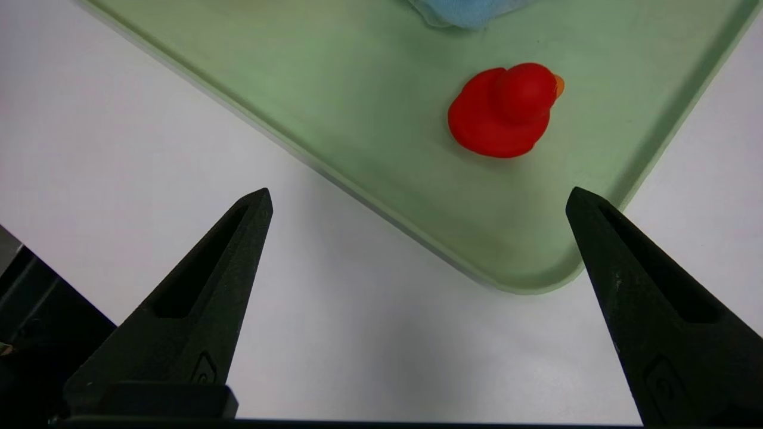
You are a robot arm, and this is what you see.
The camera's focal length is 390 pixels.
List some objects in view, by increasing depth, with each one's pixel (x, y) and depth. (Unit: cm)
- red rubber duck: [501, 112], 18.0 cm
- green tray: [362, 90], 21.8 cm

